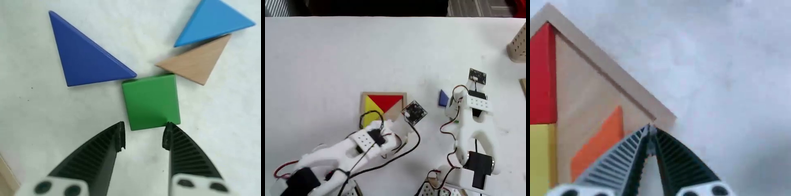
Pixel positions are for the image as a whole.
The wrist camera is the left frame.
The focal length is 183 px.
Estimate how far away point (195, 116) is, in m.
0.13
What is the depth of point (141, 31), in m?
0.12
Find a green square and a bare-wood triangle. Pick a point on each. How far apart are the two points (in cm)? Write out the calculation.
Green square: pixel (150, 101), depth ≈ 12.2 cm
Bare-wood triangle: pixel (197, 61), depth ≈ 11.2 cm
Gap across the image ≈ 3.7 cm
Depth gap = 12.2 - 11.2 = 1.0 cm
Distance = sqrt(gap across the image^2 + depth gap^2) = sqrt(3.7^2 + 1.0^2) = 3.8 cm
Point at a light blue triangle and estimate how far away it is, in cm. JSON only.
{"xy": [211, 20], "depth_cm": 10.3}
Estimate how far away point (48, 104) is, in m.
0.14
